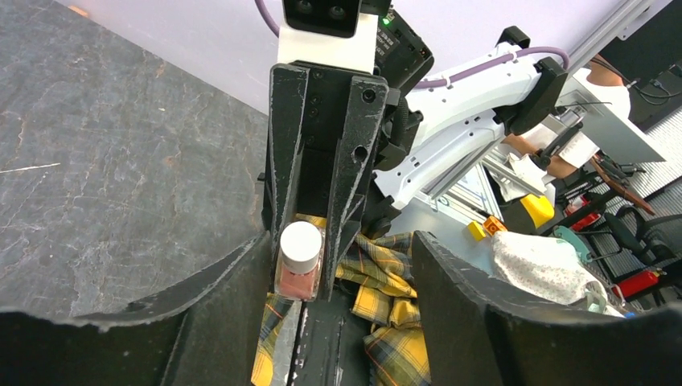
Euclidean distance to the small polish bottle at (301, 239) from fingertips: 23mm
